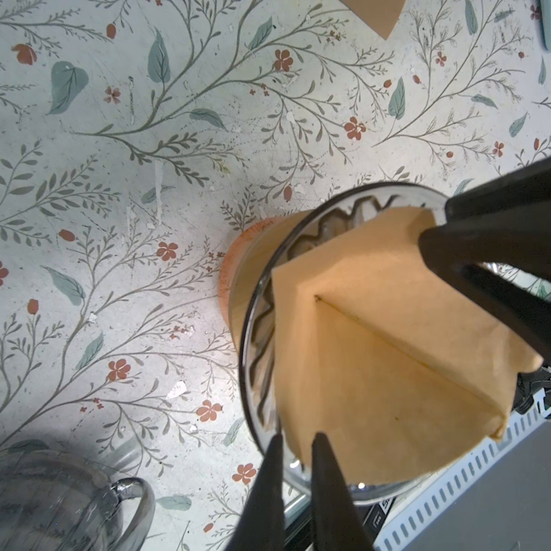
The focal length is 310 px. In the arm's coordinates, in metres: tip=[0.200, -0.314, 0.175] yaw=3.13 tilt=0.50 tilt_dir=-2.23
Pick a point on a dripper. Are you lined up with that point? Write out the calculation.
Dripper: at (252, 363)
Where the gripper would land: (282, 430)
Error right in the picture ≈ -0.011 m
Error up in the picture ≈ 0.025 m
Picture right, in the arm's axes = (cos(yaw), sin(yaw)) = (cos(3.13), sin(3.13)) = (-1.000, 0.012)
Picture up, in the arm's axes = (-sin(yaw), cos(yaw)) = (-0.012, -1.000)
Move = error right × picture right + error up × picture up = -0.011 × (-1.000, 0.012) + 0.025 × (-0.012, -1.000) = (0.011, -0.025) m
Target = tip + move = (0.200, -0.314) + (0.011, -0.025) = (0.211, -0.339) m
Length of the move = √(0.011² + (-0.025)²) = 0.027 m
Lined up (within 0.02 m)? 0.027 ≥ 0.02, so no
